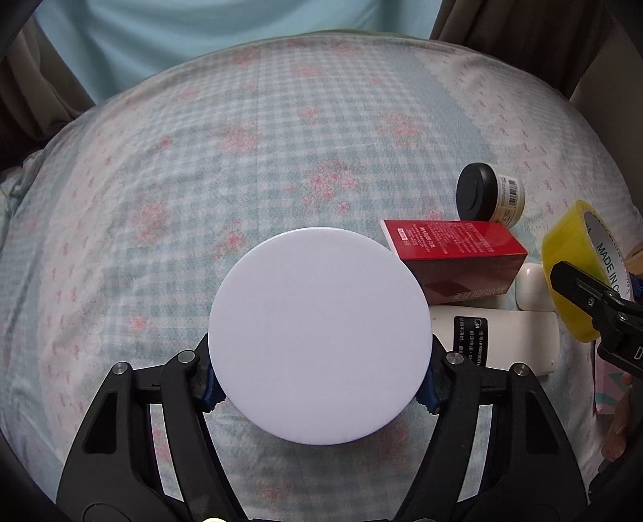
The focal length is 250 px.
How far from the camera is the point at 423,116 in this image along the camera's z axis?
0.24 metres

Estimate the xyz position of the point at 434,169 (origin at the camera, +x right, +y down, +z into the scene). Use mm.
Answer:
(109, -76, 209)

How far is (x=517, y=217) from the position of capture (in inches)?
5.99

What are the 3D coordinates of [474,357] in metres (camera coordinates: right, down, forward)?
(0.103, 0.073, 0.130)

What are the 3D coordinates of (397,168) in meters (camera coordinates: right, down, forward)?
(0.070, -0.073, 0.209)

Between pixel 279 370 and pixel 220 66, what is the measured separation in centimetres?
44.3

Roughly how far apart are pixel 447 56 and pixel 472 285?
0.47 metres

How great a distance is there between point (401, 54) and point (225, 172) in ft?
1.22

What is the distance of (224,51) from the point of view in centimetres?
31.6

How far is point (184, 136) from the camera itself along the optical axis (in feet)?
0.77

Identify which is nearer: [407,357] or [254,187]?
[407,357]

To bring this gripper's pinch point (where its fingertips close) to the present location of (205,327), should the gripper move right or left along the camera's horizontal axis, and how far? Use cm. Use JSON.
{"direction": "left", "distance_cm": 8.0}

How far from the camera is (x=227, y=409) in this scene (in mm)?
132

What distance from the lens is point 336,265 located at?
7.8cm

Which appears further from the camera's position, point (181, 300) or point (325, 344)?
point (181, 300)

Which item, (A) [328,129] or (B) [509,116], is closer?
(A) [328,129]

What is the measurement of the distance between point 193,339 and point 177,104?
0.32 meters

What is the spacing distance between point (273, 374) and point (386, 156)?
20.7 cm

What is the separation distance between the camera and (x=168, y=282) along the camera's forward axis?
167 millimetres

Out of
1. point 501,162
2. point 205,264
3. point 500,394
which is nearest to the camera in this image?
point 500,394

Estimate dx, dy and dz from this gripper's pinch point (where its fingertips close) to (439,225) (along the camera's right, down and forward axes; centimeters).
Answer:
(7.9, -5.0, 2.1)

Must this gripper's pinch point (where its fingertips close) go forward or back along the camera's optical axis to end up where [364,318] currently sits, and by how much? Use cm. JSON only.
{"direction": "back", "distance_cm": 5.7}

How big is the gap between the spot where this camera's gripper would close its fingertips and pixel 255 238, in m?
0.08

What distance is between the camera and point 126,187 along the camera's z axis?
209 millimetres

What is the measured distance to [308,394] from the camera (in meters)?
0.07

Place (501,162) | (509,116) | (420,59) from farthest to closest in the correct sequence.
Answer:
(420,59), (509,116), (501,162)

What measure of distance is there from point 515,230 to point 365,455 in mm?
231
